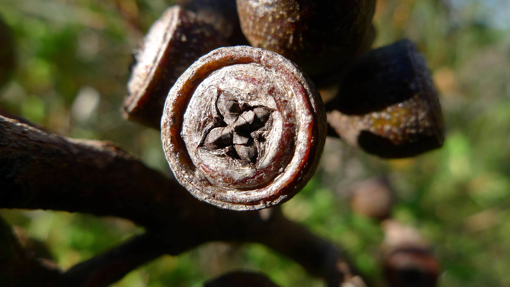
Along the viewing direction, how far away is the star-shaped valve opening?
33mm
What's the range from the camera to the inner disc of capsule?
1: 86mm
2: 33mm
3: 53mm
2: 33mm
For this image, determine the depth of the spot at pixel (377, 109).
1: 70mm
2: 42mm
2: 42mm
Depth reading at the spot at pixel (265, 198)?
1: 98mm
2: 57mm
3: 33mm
3: 33mm
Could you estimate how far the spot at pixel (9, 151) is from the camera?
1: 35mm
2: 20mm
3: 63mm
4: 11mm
1: 35mm
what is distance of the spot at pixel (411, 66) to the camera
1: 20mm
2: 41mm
2: 41mm
